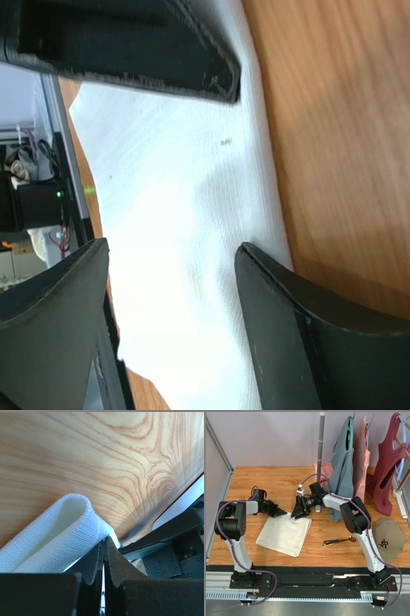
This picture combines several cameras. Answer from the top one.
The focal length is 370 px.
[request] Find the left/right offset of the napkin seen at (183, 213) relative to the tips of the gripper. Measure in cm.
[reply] 0.5 centimeters to the right
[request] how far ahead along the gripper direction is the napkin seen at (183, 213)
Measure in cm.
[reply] 3.8 centimeters
